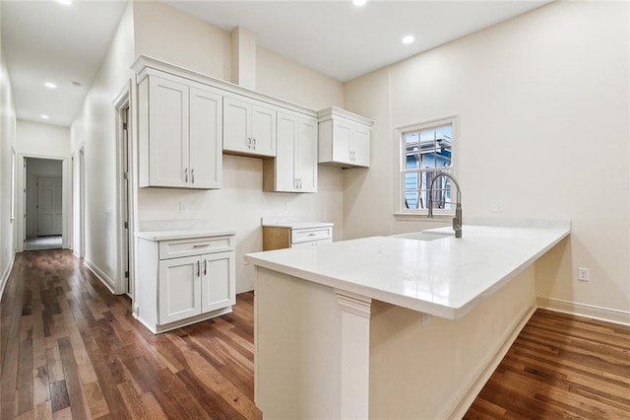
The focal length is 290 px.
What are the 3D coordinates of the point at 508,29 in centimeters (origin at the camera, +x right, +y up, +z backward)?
(220, 205, -332)

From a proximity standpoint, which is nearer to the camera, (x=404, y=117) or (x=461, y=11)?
(x=461, y=11)

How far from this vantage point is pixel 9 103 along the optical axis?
4586 millimetres

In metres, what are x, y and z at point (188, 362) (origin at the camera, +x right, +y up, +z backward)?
(-0.88, -1.06, -2.05)

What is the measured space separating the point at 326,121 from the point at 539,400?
3.59m

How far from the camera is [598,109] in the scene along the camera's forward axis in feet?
9.19

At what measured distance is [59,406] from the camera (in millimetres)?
1599

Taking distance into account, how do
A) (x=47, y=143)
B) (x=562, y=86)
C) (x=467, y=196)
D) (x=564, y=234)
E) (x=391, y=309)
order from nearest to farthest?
(x=391, y=309) < (x=564, y=234) < (x=562, y=86) < (x=467, y=196) < (x=47, y=143)

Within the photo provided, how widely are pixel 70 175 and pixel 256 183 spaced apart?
6.10 metres

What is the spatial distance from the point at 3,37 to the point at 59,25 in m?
0.95

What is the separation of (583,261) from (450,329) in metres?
2.49

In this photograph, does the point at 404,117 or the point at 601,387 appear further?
the point at 404,117

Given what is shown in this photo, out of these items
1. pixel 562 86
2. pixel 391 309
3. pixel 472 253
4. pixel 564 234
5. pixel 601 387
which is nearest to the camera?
pixel 391 309

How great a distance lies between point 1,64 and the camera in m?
3.58

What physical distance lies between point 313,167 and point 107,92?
2917 millimetres

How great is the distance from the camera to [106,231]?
159 inches

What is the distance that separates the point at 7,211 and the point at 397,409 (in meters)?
5.68

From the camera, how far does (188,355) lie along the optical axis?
7.04 ft

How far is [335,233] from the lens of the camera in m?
4.98

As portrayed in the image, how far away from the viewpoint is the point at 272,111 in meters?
3.60

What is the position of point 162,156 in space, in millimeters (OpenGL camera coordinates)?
(-1413, 498, -2721)

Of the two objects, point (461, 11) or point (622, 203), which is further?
point (461, 11)

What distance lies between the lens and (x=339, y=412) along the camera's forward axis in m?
1.08
